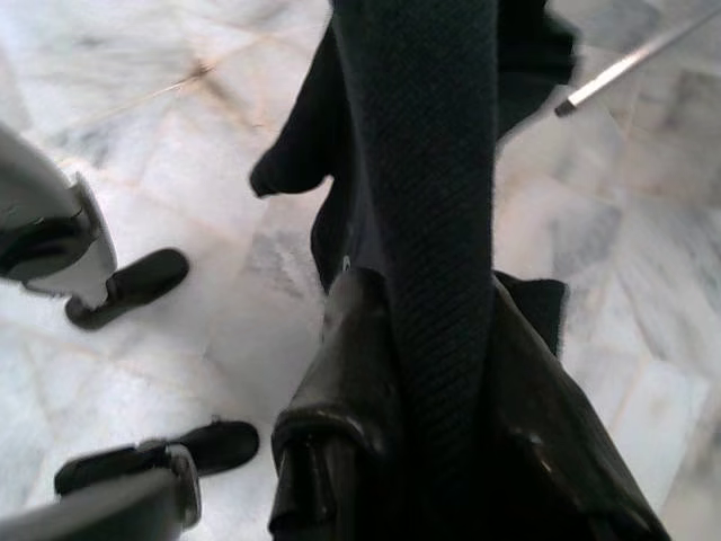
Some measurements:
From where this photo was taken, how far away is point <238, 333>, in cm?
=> Somewhere near 72.6 cm.
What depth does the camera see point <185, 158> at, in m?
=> The depth is 0.801 m.
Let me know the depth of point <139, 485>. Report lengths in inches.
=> Approximately 12.8 in.
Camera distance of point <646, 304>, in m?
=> Somewhere near 0.821 m.
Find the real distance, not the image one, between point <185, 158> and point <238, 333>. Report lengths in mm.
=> I get 327 mm.
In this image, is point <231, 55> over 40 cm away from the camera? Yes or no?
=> Yes
